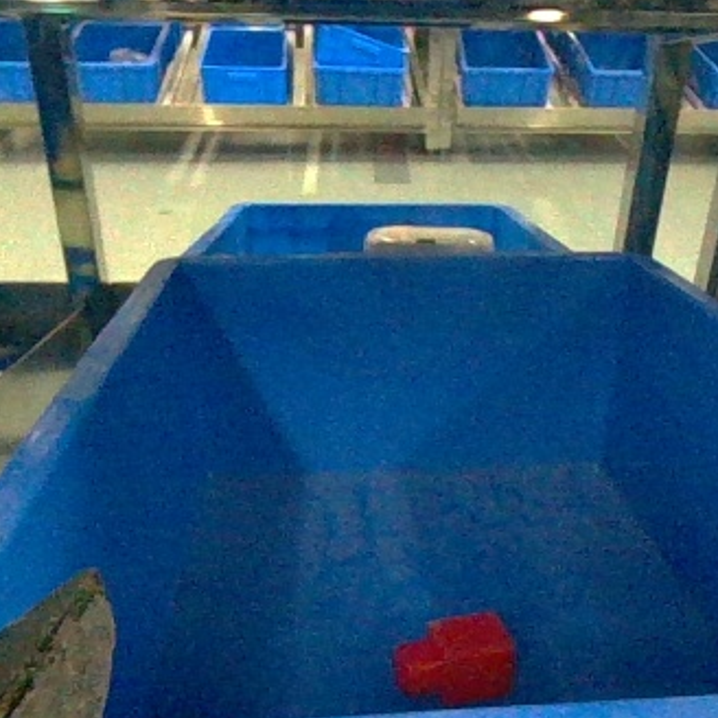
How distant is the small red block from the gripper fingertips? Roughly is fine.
I estimate 347 millimeters.

